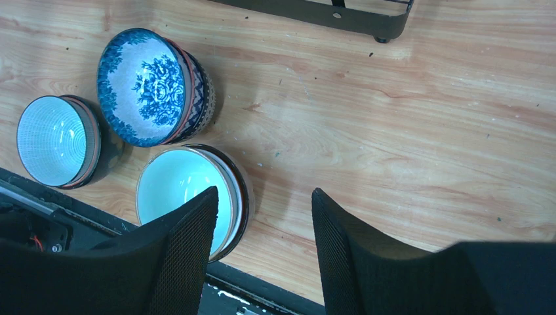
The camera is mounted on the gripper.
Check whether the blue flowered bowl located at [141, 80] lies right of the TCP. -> nope
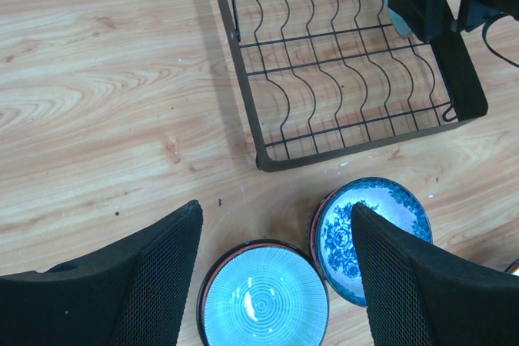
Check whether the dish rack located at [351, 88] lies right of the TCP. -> yep
